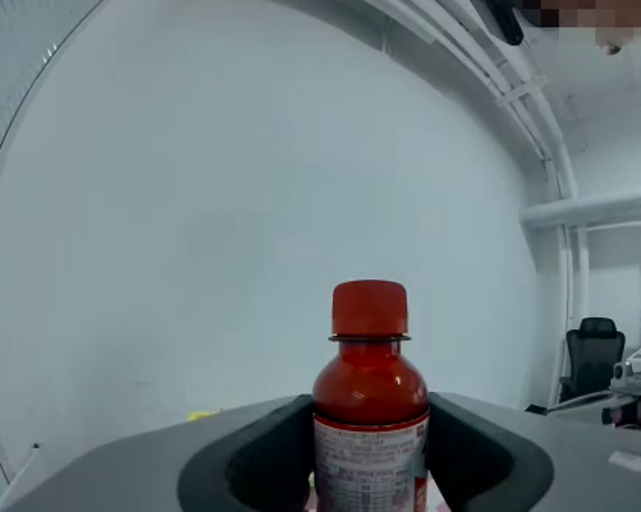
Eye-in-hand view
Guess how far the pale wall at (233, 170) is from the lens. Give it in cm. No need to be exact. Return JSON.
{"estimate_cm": 68}
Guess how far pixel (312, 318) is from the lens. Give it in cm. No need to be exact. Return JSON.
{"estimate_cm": 73}
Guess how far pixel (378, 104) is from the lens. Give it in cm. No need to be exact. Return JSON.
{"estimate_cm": 97}
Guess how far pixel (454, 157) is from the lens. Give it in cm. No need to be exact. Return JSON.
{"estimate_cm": 118}
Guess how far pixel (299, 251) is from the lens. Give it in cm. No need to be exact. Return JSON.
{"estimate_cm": 74}
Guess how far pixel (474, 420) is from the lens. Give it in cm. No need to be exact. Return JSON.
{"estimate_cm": 6}
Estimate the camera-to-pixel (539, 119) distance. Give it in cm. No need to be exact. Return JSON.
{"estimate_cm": 133}
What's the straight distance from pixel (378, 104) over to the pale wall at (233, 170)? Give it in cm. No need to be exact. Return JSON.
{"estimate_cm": 75}
